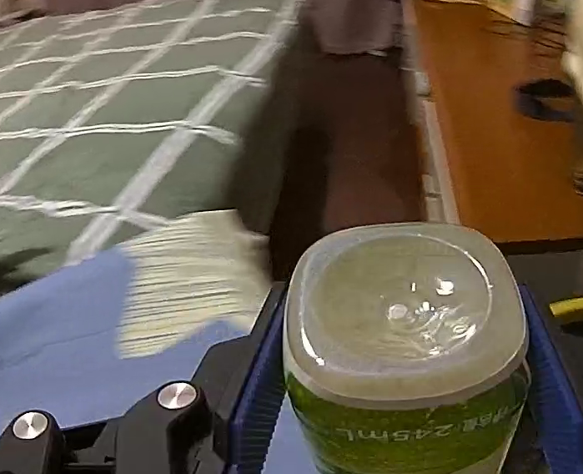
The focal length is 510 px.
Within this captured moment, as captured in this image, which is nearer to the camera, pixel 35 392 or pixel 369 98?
pixel 35 392

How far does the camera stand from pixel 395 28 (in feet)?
9.001

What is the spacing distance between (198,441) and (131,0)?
11.036ft

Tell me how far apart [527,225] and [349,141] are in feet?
5.240

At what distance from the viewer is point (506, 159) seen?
2.672 feet

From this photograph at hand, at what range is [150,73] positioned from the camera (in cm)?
135.8

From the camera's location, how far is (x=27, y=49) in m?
1.871

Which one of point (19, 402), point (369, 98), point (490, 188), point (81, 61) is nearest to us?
point (19, 402)

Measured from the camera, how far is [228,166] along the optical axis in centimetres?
99.7

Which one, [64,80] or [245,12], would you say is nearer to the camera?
[64,80]

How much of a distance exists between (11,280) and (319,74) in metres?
2.368

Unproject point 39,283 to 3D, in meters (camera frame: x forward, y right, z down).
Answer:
(0.387, -0.210, 0.043)

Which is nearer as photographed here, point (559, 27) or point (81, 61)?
point (559, 27)

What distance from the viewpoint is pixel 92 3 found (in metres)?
2.938

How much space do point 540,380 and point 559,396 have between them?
0.044 feet

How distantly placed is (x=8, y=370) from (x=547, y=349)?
0.378 m

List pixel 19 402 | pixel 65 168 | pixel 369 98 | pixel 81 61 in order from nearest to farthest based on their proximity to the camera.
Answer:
pixel 19 402
pixel 65 168
pixel 81 61
pixel 369 98

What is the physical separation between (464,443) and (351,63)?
9.918 feet

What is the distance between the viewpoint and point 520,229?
0.673 meters

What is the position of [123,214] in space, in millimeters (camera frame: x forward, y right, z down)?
(811, -278, -30)

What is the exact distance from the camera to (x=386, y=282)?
0.111 metres

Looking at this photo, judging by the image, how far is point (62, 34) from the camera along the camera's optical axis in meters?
1.961

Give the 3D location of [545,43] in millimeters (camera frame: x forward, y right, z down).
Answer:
(1237, 700, -539)
